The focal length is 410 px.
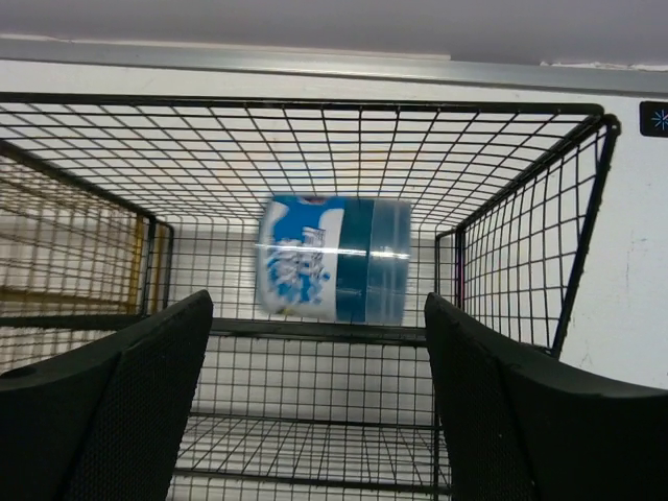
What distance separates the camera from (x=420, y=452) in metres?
0.339

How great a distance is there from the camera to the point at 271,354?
1.160 feet

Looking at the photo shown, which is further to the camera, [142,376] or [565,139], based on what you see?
[565,139]

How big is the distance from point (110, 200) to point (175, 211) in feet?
0.223

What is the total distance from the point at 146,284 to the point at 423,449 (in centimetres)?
27.4

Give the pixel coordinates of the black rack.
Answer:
[522,209]

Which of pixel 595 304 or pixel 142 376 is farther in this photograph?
pixel 595 304

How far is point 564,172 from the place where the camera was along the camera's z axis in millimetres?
367

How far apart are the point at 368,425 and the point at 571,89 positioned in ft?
1.170

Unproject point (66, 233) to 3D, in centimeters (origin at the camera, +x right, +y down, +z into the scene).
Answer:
(-23.8, -2.1, 35.9)

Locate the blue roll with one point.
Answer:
[334, 259]

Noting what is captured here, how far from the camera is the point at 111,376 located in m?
0.082

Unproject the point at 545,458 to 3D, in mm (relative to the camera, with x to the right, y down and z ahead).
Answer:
(34, 33, 65)

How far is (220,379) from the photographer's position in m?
0.353

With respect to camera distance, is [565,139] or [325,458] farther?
[325,458]

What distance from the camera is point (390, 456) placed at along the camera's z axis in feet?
1.116

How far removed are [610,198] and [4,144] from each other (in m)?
0.439

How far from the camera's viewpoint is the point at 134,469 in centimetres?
9.2

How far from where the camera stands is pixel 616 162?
36.6cm
